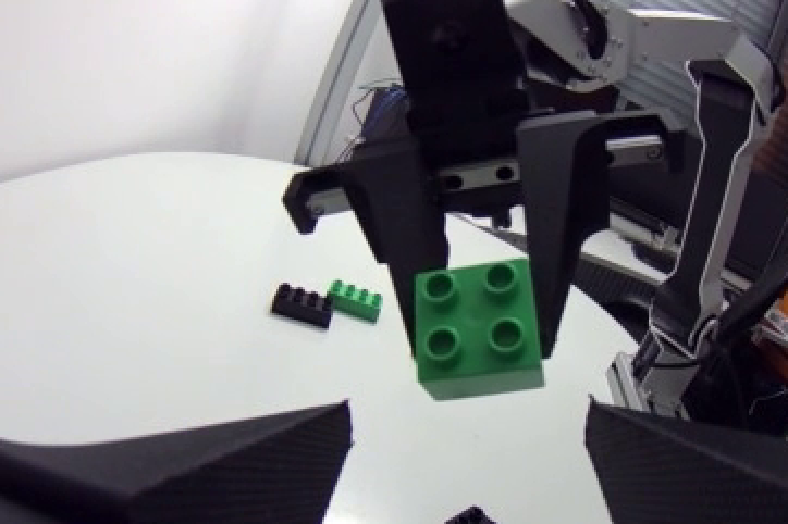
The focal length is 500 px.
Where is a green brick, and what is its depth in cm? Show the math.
Position in the image: (479, 331)
Edge pixels: (413, 337), (536, 321)
Size in pixels = sqrt((536 - 413)**2 + (337 - 321)**2) = 124 px
Real size ~ 3.1 cm
Distance from the camera = focal length * real size / size in pixels = 500 * 3.1 / 124 = 12.5 cm
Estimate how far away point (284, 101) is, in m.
1.241
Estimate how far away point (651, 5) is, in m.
2.480
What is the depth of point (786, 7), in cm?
228.8
